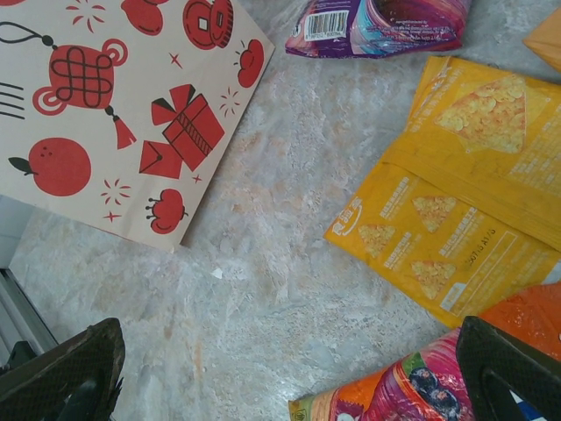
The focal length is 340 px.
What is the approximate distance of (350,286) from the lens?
21.5 centimetres

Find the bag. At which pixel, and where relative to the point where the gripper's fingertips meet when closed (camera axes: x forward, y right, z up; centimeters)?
(114, 105), offset (13.7, -11.8, 10.7)

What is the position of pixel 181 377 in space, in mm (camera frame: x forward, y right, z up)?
(274, -83, -134)

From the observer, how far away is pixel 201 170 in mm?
297

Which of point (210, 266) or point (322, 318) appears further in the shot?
point (210, 266)

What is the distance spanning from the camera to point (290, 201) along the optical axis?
25.9 centimetres

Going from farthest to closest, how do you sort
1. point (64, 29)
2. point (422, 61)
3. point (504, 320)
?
1. point (422, 61)
2. point (64, 29)
3. point (504, 320)

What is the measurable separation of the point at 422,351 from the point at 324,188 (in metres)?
0.123

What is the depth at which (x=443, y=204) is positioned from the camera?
176 mm

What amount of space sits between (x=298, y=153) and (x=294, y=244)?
0.072m

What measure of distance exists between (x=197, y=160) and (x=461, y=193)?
20.5cm

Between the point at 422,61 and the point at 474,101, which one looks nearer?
the point at 474,101

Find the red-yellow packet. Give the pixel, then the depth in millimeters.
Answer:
[421,386], 154 millimeters

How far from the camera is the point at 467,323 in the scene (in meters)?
0.089

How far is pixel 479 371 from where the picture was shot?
84 millimetres

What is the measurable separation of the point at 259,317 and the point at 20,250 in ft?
1.570

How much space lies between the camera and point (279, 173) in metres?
0.272

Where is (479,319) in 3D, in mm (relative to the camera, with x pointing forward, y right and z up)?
(86, 50, -27)

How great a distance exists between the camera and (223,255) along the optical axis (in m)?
0.282
